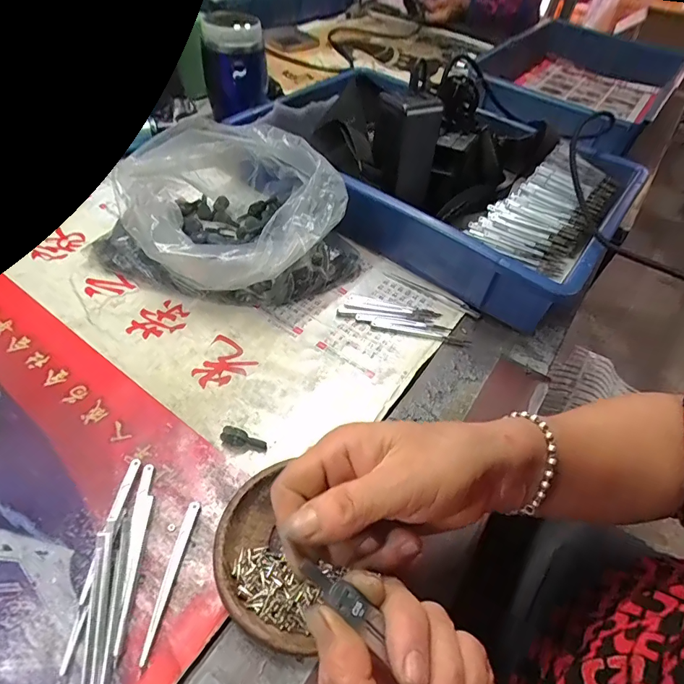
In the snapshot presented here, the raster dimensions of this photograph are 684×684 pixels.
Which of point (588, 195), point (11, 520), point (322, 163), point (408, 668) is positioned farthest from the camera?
point (588, 195)

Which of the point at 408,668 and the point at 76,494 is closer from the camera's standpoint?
the point at 408,668

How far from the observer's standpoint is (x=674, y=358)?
1.301 metres

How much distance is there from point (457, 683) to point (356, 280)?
348mm

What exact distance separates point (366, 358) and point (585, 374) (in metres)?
0.883

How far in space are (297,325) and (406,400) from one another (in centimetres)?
12.7

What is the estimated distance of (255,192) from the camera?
0.522m

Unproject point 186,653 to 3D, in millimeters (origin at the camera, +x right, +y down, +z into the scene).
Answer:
(-89, 178, 244)

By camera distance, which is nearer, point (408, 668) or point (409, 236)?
point (408, 668)

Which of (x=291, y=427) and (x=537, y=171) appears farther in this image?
(x=537, y=171)

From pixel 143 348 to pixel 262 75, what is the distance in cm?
44.4

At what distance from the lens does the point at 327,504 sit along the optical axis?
19.7 centimetres

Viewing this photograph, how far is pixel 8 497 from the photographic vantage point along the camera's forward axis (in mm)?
294

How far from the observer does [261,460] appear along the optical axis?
0.323 m

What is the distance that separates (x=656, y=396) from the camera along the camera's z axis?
32.6cm

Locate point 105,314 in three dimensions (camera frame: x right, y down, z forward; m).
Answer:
(-0.221, -0.026, 0.399)

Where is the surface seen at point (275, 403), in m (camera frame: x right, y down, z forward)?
(-0.055, 0.051, 0.354)

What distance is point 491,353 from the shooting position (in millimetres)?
403

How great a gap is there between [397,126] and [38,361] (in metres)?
0.390

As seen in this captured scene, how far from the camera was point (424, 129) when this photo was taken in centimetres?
43.7

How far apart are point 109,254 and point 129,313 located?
0.243ft

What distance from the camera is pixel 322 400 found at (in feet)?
1.176

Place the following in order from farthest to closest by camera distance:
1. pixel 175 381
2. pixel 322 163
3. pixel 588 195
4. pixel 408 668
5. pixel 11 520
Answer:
1. pixel 588 195
2. pixel 322 163
3. pixel 175 381
4. pixel 11 520
5. pixel 408 668
